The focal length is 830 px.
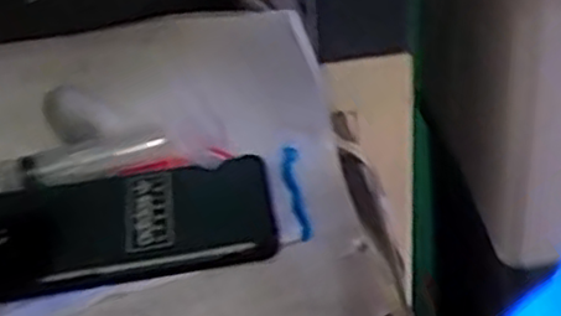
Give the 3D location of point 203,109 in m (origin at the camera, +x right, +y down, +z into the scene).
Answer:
(-0.046, -0.030, 0.510)

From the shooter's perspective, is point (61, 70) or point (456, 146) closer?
point (61, 70)

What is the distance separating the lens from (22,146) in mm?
522

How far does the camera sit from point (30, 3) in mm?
510

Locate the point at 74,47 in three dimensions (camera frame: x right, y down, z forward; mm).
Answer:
(-126, -69, 520)

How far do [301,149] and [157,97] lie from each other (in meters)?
0.093

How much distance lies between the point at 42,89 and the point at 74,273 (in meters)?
0.142

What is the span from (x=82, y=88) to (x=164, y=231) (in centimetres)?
12.5

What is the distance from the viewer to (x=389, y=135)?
588 mm

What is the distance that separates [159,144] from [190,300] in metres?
0.108

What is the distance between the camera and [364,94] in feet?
1.868

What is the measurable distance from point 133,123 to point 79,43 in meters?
0.064

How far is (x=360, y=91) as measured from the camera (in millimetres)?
567

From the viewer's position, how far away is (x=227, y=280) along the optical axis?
0.428 m

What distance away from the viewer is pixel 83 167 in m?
0.484

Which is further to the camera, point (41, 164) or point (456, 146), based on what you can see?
point (456, 146)

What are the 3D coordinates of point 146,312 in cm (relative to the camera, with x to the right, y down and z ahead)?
(-6.4, 7.4, 41.4)

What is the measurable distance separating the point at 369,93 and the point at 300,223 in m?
0.150

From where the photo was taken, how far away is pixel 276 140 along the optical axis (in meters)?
0.517

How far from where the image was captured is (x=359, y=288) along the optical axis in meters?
0.419

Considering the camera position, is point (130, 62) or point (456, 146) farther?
point (456, 146)
